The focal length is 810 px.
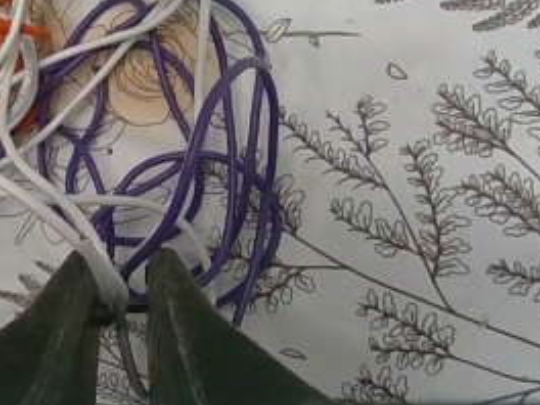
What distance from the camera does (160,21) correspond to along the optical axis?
0.168m

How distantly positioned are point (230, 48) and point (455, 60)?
0.147 ft

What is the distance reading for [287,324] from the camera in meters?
0.170

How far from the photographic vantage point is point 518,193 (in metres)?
0.158

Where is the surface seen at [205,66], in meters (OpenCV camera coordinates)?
(-0.014, -0.029, 0.170)

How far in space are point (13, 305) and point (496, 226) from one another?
108 mm

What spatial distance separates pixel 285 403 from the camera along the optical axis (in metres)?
0.081

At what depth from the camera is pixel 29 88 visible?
178 mm

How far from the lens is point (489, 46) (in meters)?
0.158

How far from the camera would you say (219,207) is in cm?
17.2

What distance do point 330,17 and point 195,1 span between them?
0.029 metres

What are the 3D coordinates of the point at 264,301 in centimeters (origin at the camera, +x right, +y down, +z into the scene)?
(-0.2, 2.0, 17.0)

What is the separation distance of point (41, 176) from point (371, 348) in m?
0.078

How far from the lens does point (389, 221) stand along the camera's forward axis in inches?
6.44

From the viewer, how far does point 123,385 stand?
0.179 meters

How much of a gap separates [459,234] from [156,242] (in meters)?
0.059

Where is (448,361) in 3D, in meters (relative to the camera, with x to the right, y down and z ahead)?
(0.033, 0.030, 0.162)

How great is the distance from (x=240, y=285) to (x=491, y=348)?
49 millimetres
